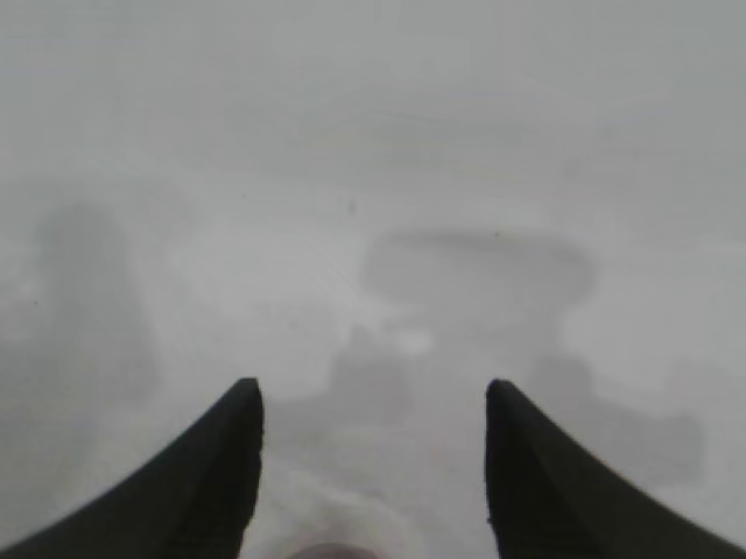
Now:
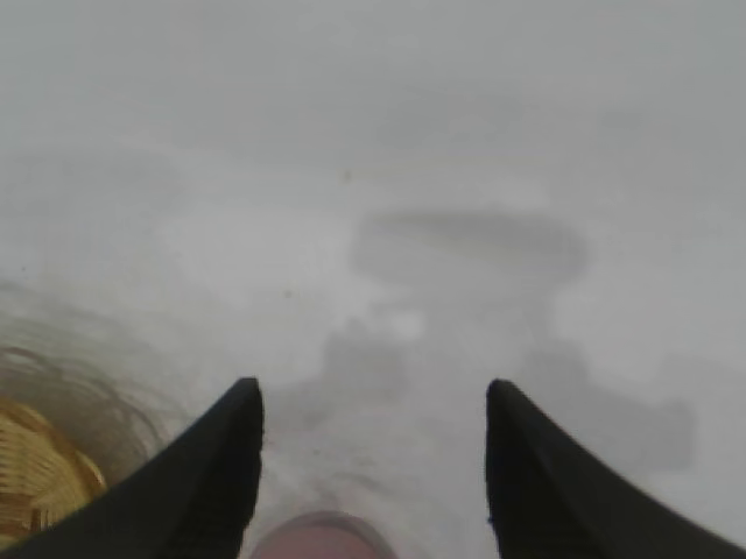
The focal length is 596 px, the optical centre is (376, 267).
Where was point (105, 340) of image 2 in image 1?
[107, 365]
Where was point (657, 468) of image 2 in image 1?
[668, 481]
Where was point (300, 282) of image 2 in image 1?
[301, 301]
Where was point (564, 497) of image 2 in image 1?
on the gripper
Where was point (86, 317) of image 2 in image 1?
[88, 342]
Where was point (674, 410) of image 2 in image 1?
[682, 421]
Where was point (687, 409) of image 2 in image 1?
[695, 420]
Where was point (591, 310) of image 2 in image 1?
[594, 322]
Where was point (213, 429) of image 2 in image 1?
on the gripper
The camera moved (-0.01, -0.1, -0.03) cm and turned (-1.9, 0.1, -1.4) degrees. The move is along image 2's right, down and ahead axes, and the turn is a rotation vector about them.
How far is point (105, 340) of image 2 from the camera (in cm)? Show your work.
In image 1: (107, 365)
Lens distortion: small
Without the rotation = (107, 365) rotated by (1.9, -0.1, 1.4) degrees = (105, 338)
Disparity in y = 338 - 340 = -2 px, too small to triangulate
Estimated depth ≈ 24.0 cm
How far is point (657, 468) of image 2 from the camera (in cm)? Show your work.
In image 1: (668, 481)
Lens distortion: small
Without the rotation = (668, 481) rotated by (1.9, -0.1, 1.4) degrees = (658, 466)
Disparity in y = 466 - 468 = -2 px, too small to triangulate
Estimated depth ≈ 20.2 cm
